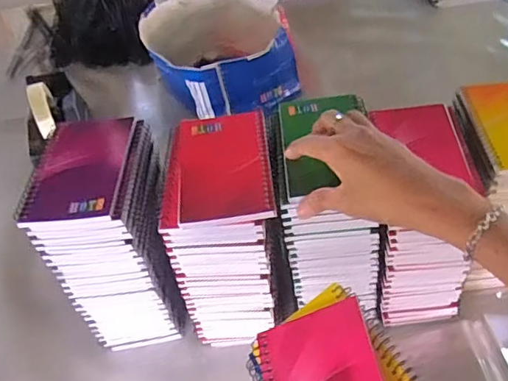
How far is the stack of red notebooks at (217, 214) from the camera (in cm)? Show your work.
Endpoints: (205, 119), (234, 344)
Actual size ~ 24.4 cm
Size in the image = sqrt((234 - 205)**2 + (344 - 119)**2) = 227 px
Focal length ~ 520 px
Distance from the camera = focal length * actual size / size in the image = 520 * 24.4 / 227 = 55.9 cm
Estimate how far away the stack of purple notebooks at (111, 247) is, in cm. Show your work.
Endpoints: (75, 121), (115, 349)
Actual size ~ 25.0 cm
Size in the image = sqrt((115 - 75)**2 + (349 - 121)**2) = 231 px
Distance from the camera = focal length * actual size / size in the image = 520 * 25.0 / 231 = 56.3 cm
